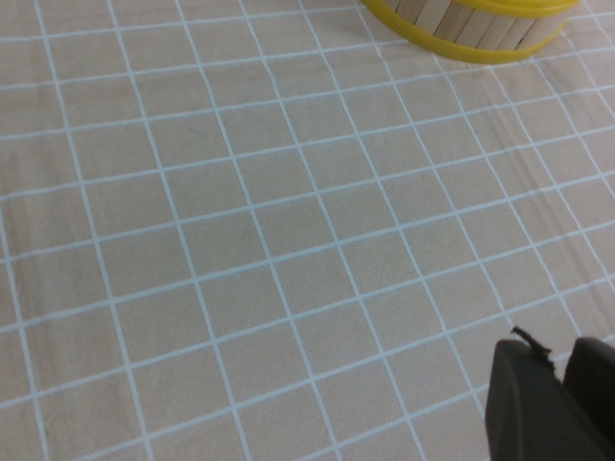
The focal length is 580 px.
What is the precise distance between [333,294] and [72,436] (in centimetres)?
16.7

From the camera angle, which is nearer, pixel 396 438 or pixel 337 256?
pixel 396 438

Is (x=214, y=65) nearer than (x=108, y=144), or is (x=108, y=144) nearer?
(x=108, y=144)

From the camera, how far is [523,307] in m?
0.402

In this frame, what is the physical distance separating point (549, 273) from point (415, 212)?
10.9cm

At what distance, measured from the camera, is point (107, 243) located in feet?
1.156

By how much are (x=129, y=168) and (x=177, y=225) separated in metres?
0.050

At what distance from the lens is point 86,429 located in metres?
0.305

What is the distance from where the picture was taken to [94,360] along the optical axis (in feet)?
1.054

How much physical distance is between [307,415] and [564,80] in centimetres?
38.2

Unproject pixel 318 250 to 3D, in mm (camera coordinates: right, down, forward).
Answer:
(7, 13, 383)

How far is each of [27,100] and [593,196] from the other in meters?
0.424

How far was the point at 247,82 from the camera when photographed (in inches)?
16.92

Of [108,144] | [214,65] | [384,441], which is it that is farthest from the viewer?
[214,65]

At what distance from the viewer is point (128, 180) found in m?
0.374

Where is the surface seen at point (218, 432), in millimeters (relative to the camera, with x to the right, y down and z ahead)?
(-49, 111, 319)

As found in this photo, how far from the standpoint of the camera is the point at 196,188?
38.2 cm

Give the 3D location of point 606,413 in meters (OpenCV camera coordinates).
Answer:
(0.052, 0.032, 0.099)

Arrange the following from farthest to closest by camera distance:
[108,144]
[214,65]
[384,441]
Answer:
[214,65] → [108,144] → [384,441]

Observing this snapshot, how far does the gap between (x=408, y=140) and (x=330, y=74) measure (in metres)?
0.080

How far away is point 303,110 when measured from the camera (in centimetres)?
43.1

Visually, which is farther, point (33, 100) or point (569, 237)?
point (569, 237)

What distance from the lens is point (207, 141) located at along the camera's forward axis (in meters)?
0.400
